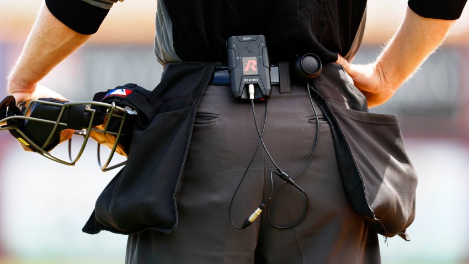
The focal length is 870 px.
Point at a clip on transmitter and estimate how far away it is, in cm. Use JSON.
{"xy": [248, 67], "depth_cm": 150.6}
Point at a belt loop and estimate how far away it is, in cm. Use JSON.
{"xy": [284, 77], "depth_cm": 151.5}
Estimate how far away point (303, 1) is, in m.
1.51
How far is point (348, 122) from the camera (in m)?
1.50
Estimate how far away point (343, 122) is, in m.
1.50
